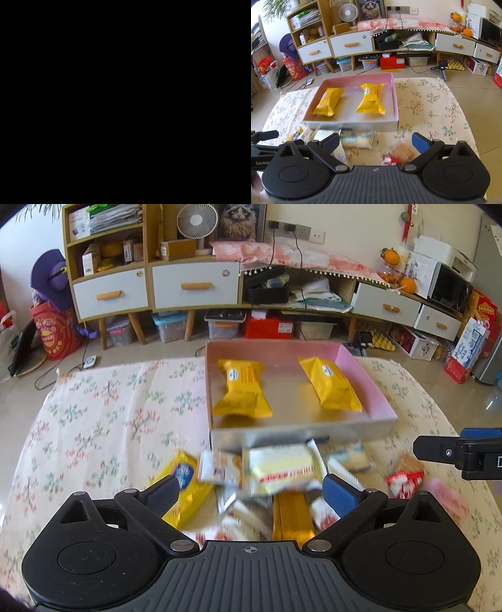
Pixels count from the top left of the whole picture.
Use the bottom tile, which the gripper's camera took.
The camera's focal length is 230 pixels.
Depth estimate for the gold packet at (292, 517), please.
0.201 metres.
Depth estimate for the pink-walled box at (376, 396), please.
0.322 metres.
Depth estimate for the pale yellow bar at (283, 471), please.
0.232 metres.
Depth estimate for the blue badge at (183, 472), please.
0.231 metres.
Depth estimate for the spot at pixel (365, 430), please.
0.281 metres.
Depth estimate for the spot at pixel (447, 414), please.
0.935 metres.
